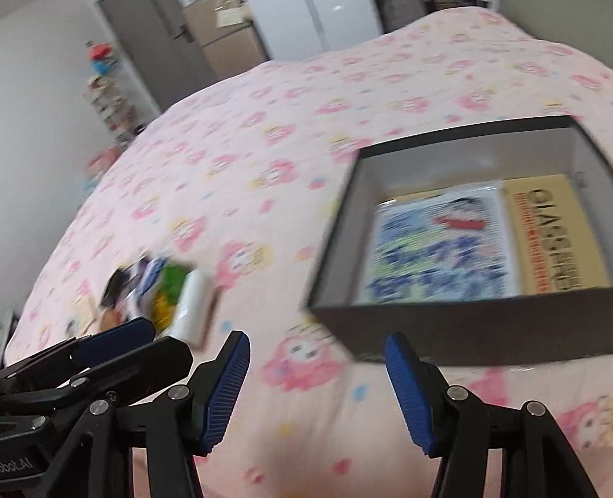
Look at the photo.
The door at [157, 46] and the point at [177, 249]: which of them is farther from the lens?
door at [157, 46]

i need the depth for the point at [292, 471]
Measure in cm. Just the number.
22.3

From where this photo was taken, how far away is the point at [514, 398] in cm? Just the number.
18.1

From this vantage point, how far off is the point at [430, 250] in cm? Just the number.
27.1

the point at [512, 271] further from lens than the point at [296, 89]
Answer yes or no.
No

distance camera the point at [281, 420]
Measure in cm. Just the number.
25.5

